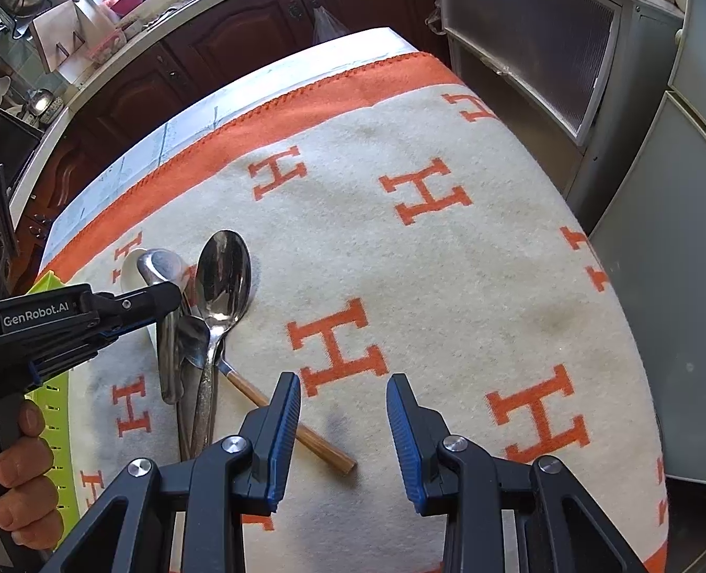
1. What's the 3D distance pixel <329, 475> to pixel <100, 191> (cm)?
49.8
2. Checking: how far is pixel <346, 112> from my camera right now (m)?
0.251
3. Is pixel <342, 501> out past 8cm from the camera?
yes
